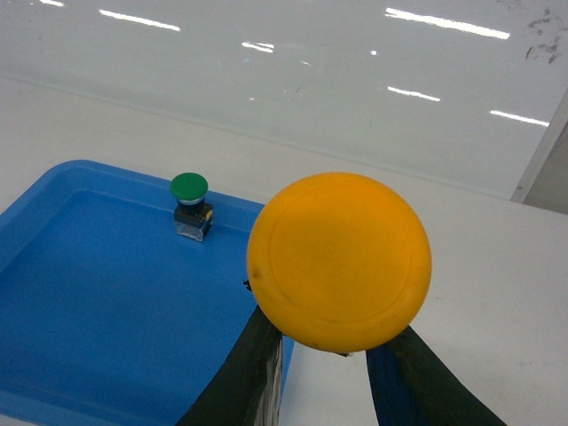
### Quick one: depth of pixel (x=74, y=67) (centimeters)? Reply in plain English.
Pixel (x=74, y=67) sits about 56.8 cm away.

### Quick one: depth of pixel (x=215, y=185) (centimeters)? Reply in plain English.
Pixel (x=215, y=185) sits about 47.0 cm away.

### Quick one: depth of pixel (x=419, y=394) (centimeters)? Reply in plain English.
Pixel (x=419, y=394) sits about 6.5 cm away.

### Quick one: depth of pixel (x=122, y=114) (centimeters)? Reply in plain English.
Pixel (x=122, y=114) sits about 54.9 cm away.

